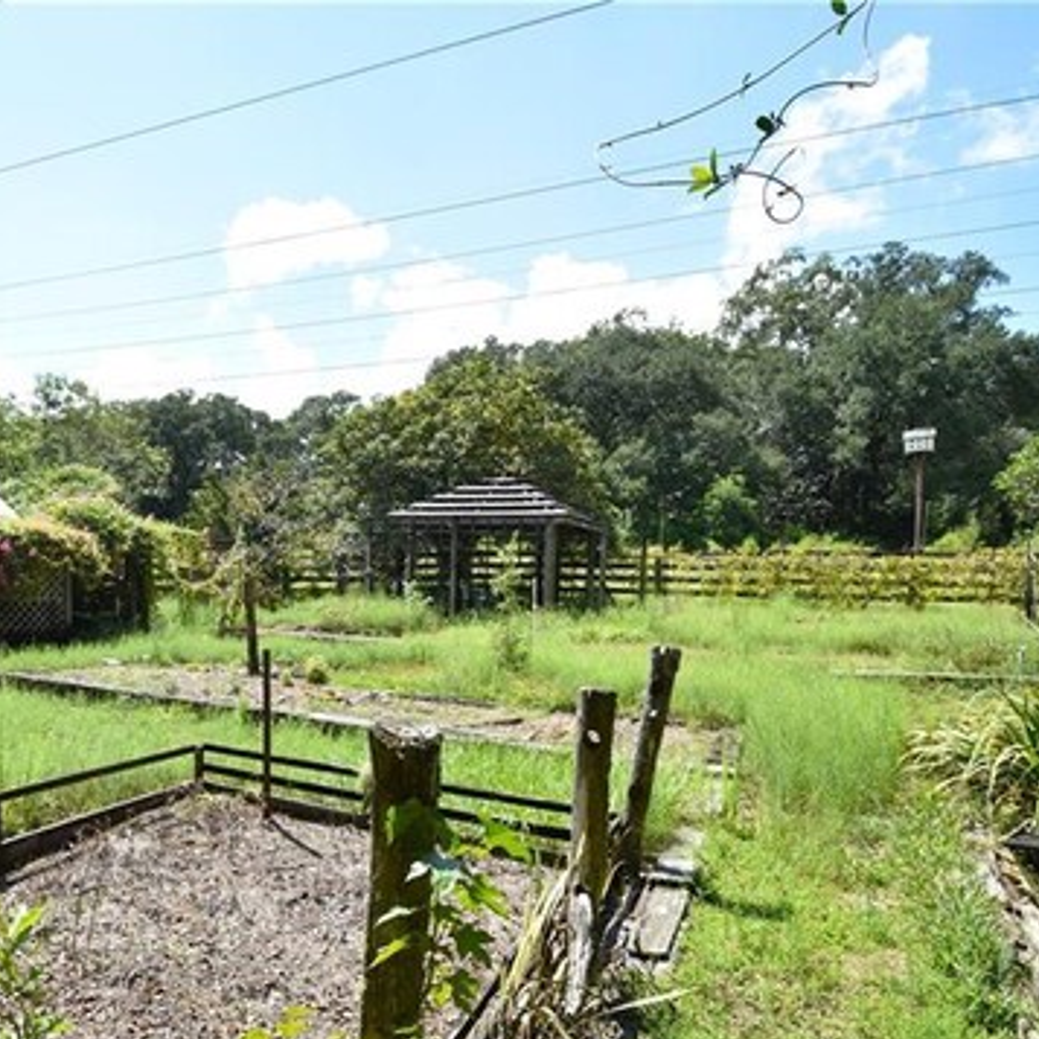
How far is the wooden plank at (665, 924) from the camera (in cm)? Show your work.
Opposite edges: (672, 886), (647, 961)
True size ≈ 34.7 cm
Size in pixels = √((672 - 647)² + (961 - 886)²) = 79 px
Focal length ≈ 890 px
Distance = focal length · true size / size in pixels = 890 · 34.7 / 79 = 390.9 cm
